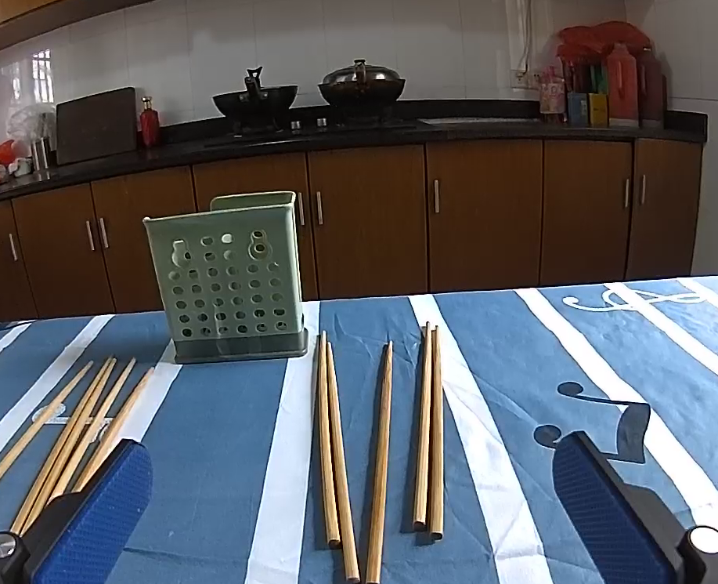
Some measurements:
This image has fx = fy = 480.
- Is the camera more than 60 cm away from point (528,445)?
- nope
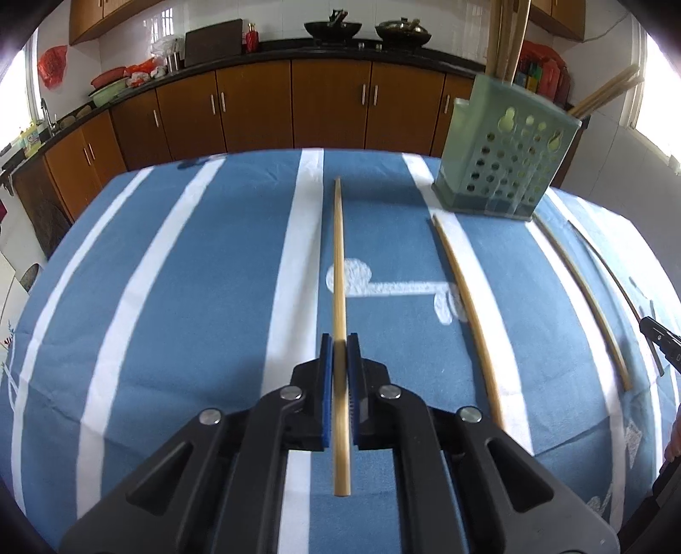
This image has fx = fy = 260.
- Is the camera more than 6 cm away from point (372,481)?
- yep
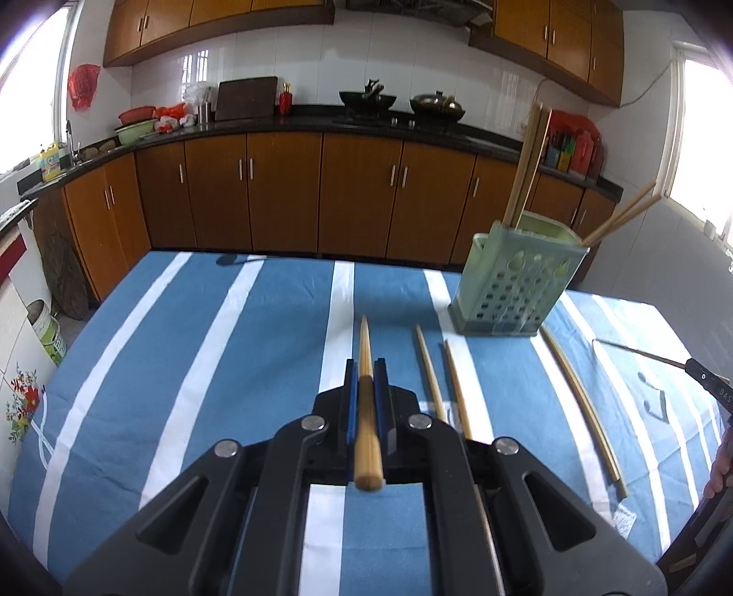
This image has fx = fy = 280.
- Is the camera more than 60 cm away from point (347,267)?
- nope
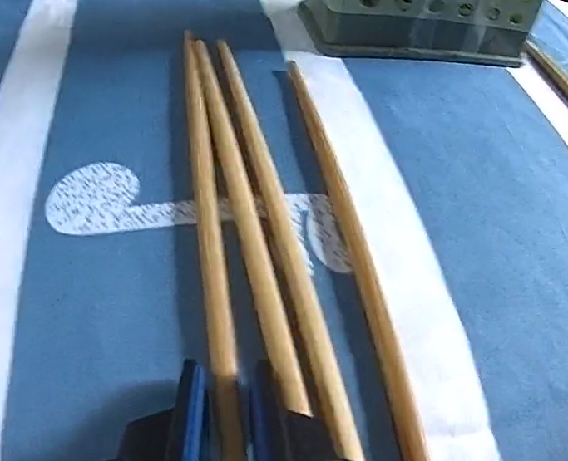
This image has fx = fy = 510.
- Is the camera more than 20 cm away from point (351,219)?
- nope
